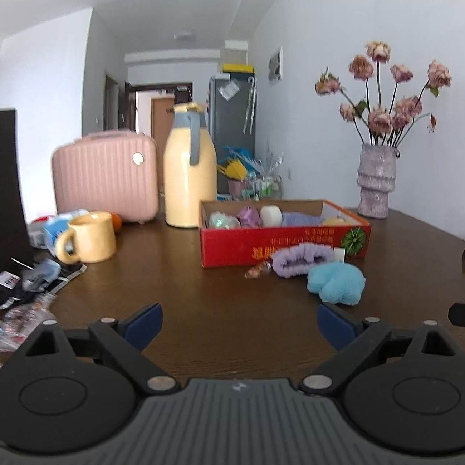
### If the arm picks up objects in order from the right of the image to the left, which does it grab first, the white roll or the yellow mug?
The white roll

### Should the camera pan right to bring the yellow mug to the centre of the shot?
No

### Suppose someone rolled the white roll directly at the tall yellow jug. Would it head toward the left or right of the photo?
Left

